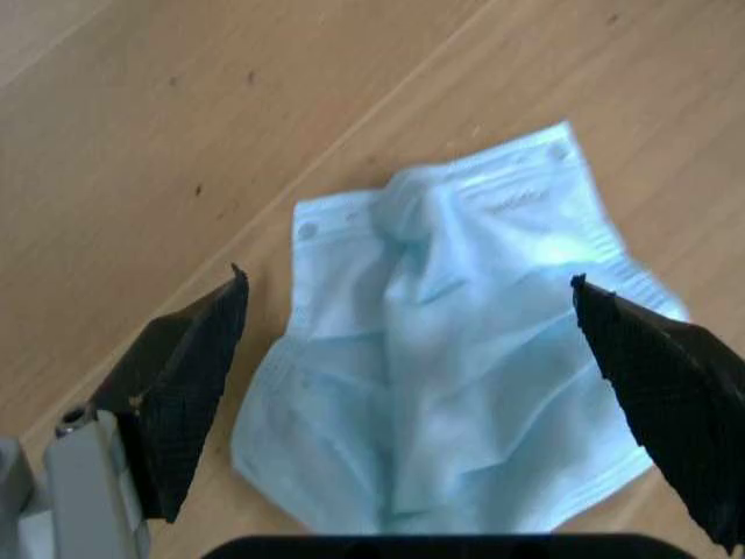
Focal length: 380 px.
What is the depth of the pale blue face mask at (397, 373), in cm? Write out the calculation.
True span: about 15.6 cm
Edge pixels: (236, 421), (671, 293)
Span in pixels = sqrt((671 - 236)^2 + (421 - 293)^2) = 453 px
Depth = focal length * true span / span in pixels = 380 * 15.6 / 453 = 13.1 cm
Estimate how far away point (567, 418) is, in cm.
11.9
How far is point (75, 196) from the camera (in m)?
0.169
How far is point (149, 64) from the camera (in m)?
0.185
